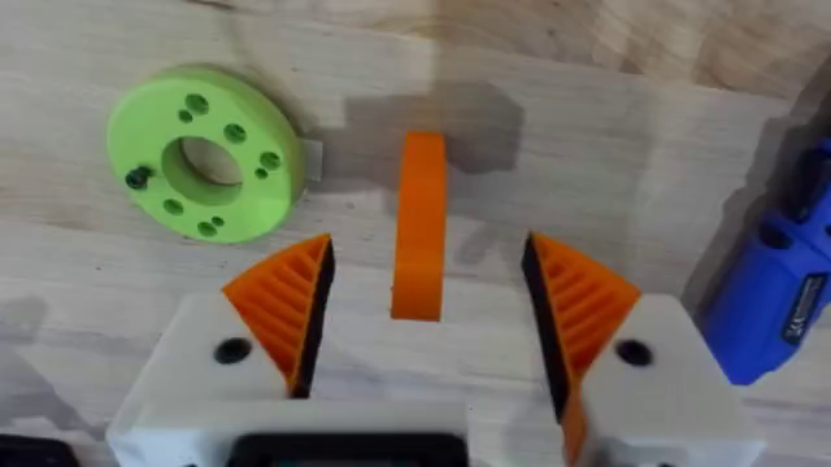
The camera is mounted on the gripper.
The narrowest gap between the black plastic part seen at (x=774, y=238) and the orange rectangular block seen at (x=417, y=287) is 16.3 cm.
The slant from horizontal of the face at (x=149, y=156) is 4°.
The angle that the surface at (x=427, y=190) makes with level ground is 75°.
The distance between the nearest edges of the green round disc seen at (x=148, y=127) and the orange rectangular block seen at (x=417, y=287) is 4.9 cm.
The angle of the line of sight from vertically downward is 37°.
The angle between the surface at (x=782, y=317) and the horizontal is 18°.
